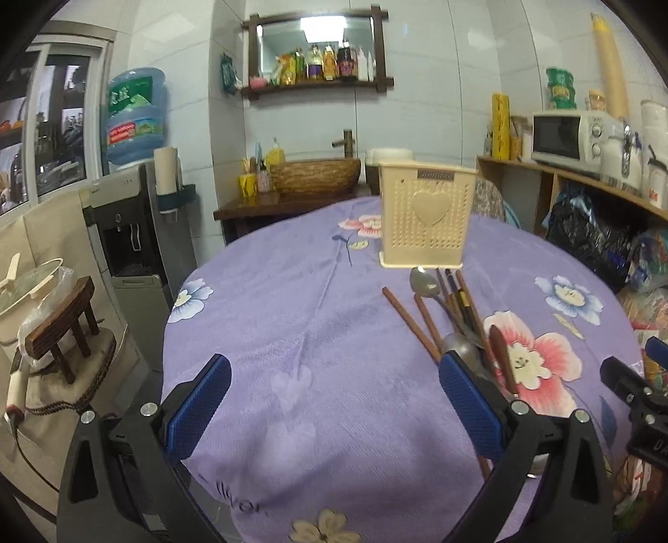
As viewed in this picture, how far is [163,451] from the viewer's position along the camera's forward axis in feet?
0.143

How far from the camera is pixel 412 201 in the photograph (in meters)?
0.331

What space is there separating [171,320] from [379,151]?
810 mm

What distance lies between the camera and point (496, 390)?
0.229 ft

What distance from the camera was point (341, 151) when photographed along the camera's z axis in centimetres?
124.4

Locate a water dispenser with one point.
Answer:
(133,234)

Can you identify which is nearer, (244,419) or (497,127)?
(244,419)

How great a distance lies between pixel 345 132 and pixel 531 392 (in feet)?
4.073

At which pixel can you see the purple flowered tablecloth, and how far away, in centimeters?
[301, 318], 27.8 centimeters

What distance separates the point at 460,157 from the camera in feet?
4.027

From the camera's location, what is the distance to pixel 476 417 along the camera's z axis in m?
0.067

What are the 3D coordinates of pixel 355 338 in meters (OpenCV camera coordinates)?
(0.021, 0.065, 0.245)

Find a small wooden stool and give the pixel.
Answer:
(62,327)

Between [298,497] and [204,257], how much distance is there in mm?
1134

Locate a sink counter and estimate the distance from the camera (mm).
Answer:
(293, 192), 963 mm

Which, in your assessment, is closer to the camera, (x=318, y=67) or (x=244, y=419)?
(x=244, y=419)

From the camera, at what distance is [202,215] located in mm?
984

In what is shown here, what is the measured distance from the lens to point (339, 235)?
510mm

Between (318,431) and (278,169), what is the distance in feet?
3.098

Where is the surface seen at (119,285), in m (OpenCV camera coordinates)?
(-0.893, 0.046, 0.794)

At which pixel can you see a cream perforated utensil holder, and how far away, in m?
(426, 217), 0.341 m
